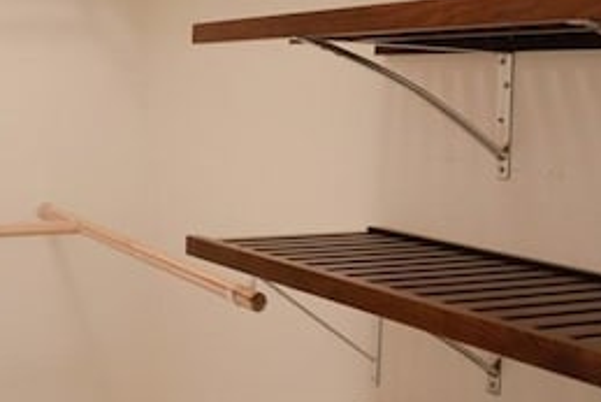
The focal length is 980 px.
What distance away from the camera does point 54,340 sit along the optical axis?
272 centimetres

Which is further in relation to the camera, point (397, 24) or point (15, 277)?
point (15, 277)

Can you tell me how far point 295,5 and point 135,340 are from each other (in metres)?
1.21

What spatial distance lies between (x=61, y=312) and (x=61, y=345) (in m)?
0.09

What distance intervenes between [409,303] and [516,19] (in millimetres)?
354

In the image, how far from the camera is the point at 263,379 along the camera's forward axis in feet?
7.43

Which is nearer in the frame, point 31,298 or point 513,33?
point 513,33

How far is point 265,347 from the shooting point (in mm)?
2251

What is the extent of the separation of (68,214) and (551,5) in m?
1.84

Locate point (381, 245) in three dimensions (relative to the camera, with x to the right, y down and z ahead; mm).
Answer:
(134, 74, 1692)

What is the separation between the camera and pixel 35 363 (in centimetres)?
269

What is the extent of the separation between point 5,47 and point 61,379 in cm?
95

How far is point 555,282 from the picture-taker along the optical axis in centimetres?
139

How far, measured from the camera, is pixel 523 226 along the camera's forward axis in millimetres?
1563

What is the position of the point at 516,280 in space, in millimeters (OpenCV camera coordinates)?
(289, 106, 1390)

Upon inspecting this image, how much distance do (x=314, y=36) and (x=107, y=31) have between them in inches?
57.6

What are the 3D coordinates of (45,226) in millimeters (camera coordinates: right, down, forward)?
(-644, 66, 2408)

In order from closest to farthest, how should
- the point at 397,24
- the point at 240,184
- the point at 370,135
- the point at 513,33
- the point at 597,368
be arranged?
1. the point at 597,368
2. the point at 397,24
3. the point at 513,33
4. the point at 370,135
5. the point at 240,184

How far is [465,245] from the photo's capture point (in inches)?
65.8

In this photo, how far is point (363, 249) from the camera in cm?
163

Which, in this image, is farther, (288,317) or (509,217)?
(288,317)

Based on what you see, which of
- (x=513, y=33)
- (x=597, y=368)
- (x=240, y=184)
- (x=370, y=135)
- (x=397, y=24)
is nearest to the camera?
(x=597, y=368)

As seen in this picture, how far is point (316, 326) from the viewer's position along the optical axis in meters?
2.06
